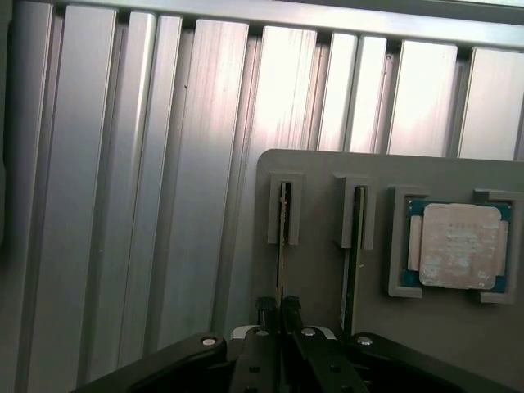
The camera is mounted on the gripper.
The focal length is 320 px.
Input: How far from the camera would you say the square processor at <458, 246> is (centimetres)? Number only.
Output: 16.3
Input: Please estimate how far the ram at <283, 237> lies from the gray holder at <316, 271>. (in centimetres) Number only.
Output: 3.3
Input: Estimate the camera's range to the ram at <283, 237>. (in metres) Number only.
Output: 0.162
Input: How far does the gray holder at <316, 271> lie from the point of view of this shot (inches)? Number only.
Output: 7.0
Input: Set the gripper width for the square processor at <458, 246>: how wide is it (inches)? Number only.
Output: 1.9
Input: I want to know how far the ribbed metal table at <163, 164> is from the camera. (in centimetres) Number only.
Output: 19.1
